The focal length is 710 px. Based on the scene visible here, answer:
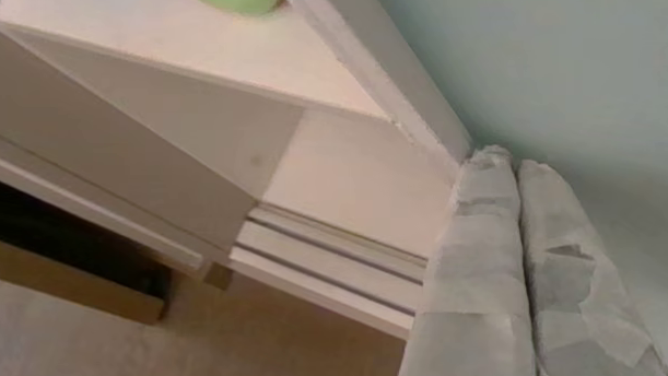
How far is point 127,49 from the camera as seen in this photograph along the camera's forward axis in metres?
0.586

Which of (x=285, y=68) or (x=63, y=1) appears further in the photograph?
(x=63, y=1)

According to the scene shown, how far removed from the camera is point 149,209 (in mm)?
930

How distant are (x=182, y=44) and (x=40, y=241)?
58.9 cm

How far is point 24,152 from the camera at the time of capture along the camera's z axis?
790 mm

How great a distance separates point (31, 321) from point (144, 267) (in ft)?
0.838

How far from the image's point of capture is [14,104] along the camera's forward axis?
2.517ft

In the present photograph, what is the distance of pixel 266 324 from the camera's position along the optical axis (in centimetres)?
107.3

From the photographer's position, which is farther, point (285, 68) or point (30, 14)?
point (30, 14)

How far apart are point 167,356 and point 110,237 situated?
208mm

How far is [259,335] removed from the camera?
1.070m

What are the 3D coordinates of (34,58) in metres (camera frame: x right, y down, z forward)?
(-0.297, -0.130, 0.765)

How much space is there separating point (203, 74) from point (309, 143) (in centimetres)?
52.8

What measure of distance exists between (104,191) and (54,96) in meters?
0.133

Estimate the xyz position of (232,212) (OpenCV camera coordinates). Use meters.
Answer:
(-0.141, 0.036, 1.037)

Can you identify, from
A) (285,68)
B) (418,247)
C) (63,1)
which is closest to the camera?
(285,68)

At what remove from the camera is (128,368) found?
1.154 meters

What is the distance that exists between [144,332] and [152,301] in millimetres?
76

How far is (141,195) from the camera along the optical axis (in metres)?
0.912

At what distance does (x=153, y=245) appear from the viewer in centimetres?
102.4

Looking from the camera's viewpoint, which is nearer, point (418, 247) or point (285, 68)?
point (285, 68)

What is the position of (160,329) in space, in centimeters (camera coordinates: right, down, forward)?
(-26.9, 22.5, 115.5)

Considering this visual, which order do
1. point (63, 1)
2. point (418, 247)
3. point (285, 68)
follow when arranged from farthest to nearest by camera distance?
point (418, 247), point (63, 1), point (285, 68)
